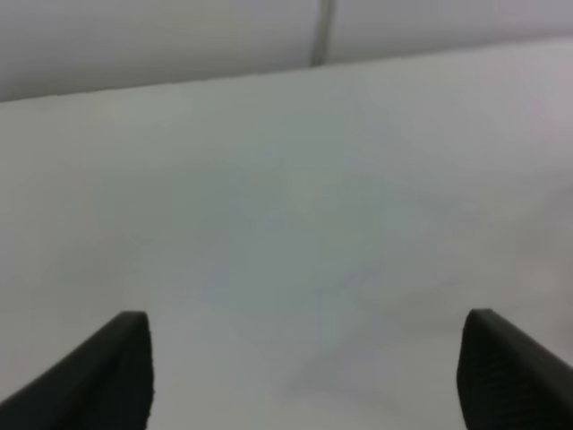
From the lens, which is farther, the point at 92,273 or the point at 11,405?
the point at 92,273

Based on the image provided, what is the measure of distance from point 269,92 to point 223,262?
0.10 meters

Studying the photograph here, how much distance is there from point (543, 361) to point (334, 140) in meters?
0.20

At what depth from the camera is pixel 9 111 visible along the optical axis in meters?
0.29

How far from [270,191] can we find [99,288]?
0.09m

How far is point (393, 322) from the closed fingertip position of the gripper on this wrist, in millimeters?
128

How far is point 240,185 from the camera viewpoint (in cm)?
27.2

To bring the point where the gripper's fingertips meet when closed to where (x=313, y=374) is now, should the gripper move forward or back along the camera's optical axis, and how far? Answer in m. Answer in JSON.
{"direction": "forward", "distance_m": 0.108}

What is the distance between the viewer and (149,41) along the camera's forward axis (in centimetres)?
30.1

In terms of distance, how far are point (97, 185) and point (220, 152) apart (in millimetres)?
62

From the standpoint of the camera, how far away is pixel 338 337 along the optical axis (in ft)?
0.78

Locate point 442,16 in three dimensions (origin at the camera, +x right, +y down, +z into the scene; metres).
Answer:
(0.087, -0.116, 0.316)

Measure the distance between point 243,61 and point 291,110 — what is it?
55 mm

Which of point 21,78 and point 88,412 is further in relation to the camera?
point 21,78

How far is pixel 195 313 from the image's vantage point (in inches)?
9.45

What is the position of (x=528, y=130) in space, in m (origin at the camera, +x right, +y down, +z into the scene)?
(0.127, -0.047, 0.292)

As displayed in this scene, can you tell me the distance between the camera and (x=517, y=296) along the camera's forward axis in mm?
251

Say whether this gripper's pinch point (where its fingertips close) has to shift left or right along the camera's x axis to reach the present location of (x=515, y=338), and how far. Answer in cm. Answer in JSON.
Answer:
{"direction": "right", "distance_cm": 4.0}

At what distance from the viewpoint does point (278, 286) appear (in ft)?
0.81

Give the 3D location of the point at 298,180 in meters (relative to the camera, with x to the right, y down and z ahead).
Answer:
(0.004, -0.019, 0.275)

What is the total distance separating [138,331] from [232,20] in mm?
225

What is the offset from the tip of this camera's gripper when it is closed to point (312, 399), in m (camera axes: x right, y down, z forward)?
(0.005, 0.045, 0.104)

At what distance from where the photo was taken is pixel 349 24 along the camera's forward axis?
31.1 centimetres

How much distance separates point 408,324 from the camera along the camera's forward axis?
243 millimetres

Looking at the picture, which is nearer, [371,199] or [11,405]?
[11,405]
